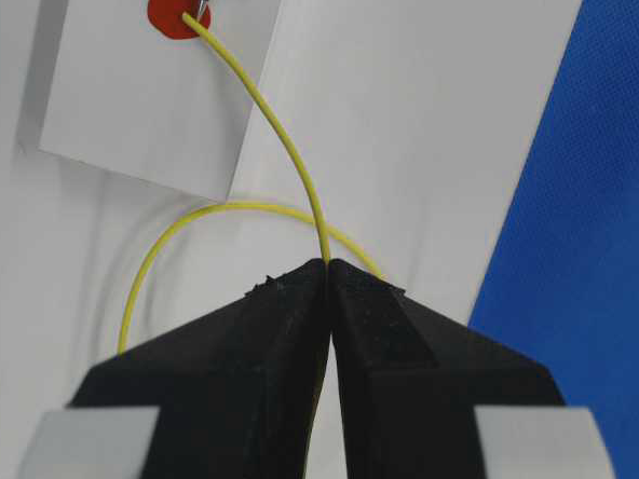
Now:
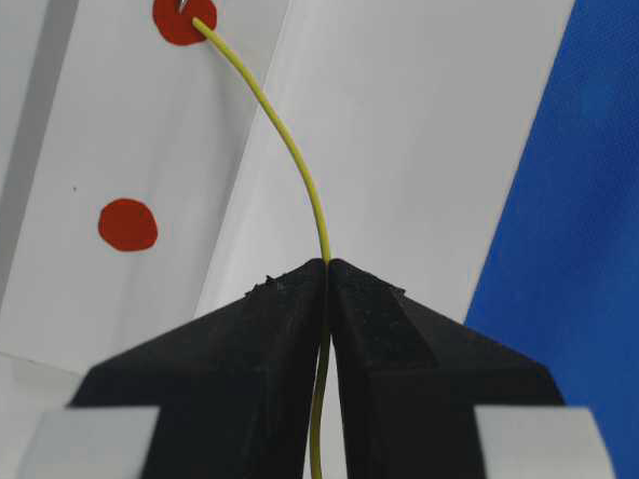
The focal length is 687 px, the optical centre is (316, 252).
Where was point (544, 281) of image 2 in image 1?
[616, 94]
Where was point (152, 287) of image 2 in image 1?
[205, 80]
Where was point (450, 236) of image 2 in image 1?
[518, 41]
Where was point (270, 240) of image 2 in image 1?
[326, 43]
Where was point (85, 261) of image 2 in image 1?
[135, 51]
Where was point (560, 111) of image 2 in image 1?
out of view
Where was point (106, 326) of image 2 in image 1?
[157, 123]
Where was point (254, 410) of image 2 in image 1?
on the gripper
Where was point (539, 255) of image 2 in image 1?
[611, 65]
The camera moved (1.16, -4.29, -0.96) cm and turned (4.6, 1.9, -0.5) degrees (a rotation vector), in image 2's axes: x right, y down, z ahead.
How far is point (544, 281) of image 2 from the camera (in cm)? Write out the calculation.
In image 1: (616, 94)
Lens distortion: small
Without the rotation = (616, 94) rotated by (-4.6, -1.9, 0.5) degrees = (586, 155)
Disparity in y = 155 - 281 = -126 px
Pixels from centre = 155 - 252 = -97 px
Depth = (focal length * move down - pixels from centre * move ahead) / disparity = (687 * (-4.29) - (-97) * (-0.96)) / (-126) = (-2947.23 - 93.12) / (-126) = -3040.35 / (-126) = 24.1 cm
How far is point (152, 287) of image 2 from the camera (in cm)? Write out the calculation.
In image 1: (205, 80)
Lens distortion: small
Without the rotation = (205, 80) rotated by (-4.6, -1.9, 0.5) degrees = (185, 136)
Disparity in y = 136 - 287 = -151 px
Pixels from centre = 136 - 252 = -116 px
Depth = (focal length * move down - pixels from centre * move ahead) / disparity = (687 * (-4.29) - (-116) * (-0.96)) / (-151) = (-2947.23 - 111.36) / (-151) = -3058.59 / (-151) = 20.3 cm
